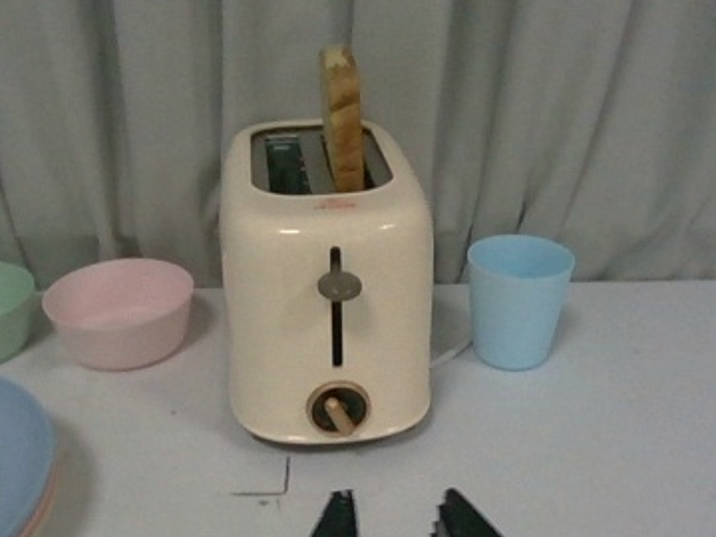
How far to go forward till I'm level with the cream toaster, in inches? Digits only.
12.8
